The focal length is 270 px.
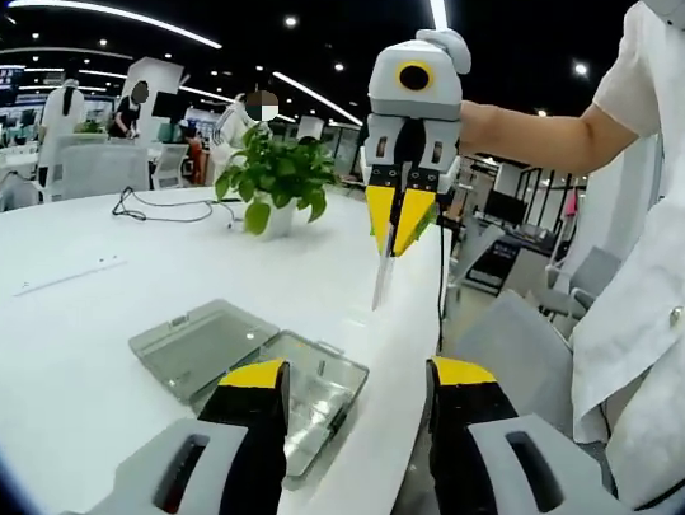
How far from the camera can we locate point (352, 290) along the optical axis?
567mm

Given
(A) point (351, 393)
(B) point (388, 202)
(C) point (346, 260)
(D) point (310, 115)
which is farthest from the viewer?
(D) point (310, 115)

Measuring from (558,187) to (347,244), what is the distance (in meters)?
4.723

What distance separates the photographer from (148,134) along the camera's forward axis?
340.9 centimetres

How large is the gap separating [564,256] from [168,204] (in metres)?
3.181

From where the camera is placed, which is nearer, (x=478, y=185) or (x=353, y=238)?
(x=353, y=238)

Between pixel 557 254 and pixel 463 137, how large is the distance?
290.0 centimetres

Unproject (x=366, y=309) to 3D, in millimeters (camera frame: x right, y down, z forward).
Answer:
(45, 99, 501)

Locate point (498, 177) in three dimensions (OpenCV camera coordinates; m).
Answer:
(3.298, -1.669, 4.789)

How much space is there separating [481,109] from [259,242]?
0.607m

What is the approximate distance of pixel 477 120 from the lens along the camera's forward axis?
226 millimetres

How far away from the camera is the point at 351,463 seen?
20.2cm

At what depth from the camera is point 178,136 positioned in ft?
9.775

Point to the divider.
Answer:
(381, 279)

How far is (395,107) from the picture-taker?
196 millimetres

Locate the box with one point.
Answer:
(250, 356)

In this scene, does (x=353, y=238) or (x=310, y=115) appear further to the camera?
(x=310, y=115)

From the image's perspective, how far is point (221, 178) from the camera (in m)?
0.643

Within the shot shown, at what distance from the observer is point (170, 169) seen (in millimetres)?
2401
